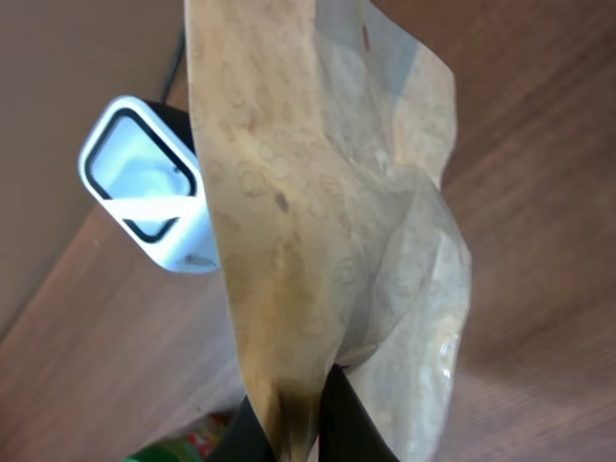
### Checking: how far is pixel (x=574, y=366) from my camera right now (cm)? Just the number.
22.8

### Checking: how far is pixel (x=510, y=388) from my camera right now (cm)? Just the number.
24.5

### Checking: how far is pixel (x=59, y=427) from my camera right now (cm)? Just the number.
50.1

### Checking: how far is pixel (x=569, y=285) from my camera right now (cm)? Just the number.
22.9

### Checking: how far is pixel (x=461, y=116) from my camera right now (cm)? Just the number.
25.8

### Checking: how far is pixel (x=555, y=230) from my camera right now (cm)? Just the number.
23.3

